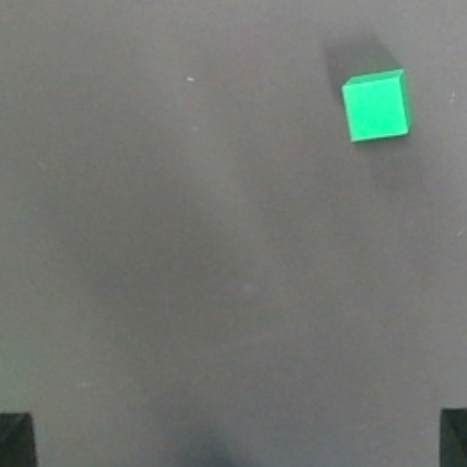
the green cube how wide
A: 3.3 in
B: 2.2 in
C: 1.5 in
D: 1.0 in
C
